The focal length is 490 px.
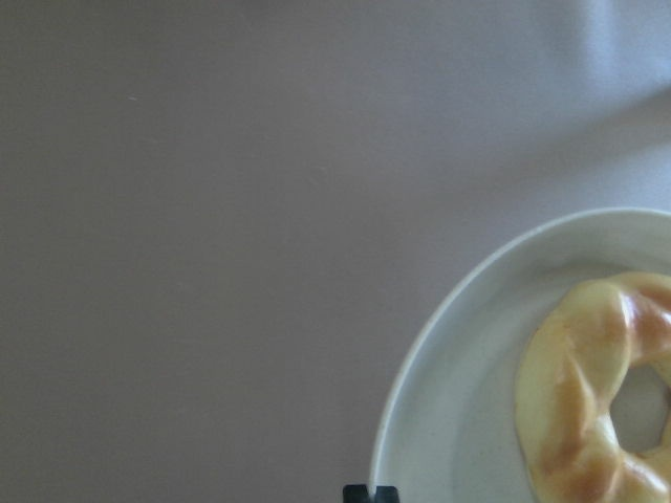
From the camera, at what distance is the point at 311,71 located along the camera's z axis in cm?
28.8

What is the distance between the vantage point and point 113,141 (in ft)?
0.796

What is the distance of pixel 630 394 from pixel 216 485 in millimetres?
194

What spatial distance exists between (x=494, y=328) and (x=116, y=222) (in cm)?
18.1

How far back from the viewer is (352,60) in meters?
0.300

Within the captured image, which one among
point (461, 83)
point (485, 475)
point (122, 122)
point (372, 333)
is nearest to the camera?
point (485, 475)

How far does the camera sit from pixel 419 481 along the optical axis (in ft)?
0.609

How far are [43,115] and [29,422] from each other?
0.142 metres

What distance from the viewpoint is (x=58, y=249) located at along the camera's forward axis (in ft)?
0.743

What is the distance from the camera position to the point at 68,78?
240 mm

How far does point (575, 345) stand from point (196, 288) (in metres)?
0.173

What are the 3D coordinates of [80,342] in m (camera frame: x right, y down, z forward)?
(-0.118, 0.040, 0.224)

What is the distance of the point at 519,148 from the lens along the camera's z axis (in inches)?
13.28

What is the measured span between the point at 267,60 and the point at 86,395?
199 millimetres

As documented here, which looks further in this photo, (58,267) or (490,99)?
(490,99)

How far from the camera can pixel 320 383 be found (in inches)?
10.29

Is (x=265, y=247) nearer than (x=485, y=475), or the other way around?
(x=485, y=475)

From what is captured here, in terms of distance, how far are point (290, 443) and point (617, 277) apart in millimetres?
171

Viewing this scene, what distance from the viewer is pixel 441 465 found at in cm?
18.9

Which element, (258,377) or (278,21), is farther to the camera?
(278,21)

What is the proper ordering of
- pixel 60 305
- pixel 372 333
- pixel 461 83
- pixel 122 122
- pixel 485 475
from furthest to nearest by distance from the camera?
pixel 461 83 > pixel 372 333 > pixel 122 122 > pixel 60 305 > pixel 485 475

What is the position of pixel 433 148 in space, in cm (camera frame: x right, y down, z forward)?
(6.2, -6.8, 31.1)

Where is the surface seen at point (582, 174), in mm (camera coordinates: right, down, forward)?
(180, -58, 355)
